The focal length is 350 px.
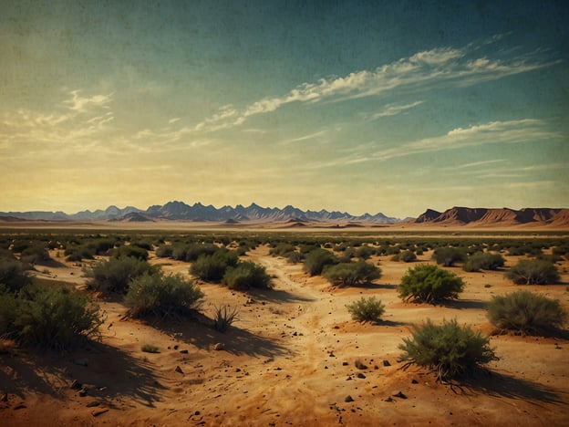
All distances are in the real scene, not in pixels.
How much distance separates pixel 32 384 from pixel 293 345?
614cm

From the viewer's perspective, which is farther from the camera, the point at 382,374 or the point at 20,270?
the point at 20,270

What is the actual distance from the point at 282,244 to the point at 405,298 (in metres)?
28.1

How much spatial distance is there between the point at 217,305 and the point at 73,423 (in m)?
8.51

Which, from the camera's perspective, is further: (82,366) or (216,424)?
(82,366)

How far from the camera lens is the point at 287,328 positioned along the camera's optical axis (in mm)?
11867

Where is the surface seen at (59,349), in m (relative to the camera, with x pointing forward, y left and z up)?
(7.13, 4.59, -2.78)

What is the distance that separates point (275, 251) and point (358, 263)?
19444 millimetres

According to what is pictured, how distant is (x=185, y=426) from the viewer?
18.2ft

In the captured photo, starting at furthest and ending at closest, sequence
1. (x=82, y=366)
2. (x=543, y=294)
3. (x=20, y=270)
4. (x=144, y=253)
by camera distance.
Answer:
(x=144, y=253) → (x=543, y=294) → (x=20, y=270) → (x=82, y=366)

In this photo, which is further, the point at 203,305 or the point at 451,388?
the point at 203,305

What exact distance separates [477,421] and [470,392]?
2.82ft

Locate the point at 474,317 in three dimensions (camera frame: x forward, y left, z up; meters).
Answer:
(11.75, -6.40, -3.51)

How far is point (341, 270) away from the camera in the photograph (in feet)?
60.9

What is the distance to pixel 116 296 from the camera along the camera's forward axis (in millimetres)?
13039

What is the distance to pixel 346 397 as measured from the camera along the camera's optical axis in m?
6.35

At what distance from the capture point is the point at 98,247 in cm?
3111

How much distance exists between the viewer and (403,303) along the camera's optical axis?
46.9 ft

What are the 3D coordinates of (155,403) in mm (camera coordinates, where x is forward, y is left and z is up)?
(6246, 2308, -3400)

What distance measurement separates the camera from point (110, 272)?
13.4 metres

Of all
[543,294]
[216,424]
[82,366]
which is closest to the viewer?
[216,424]

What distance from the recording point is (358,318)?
38.8ft

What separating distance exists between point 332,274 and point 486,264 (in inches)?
472
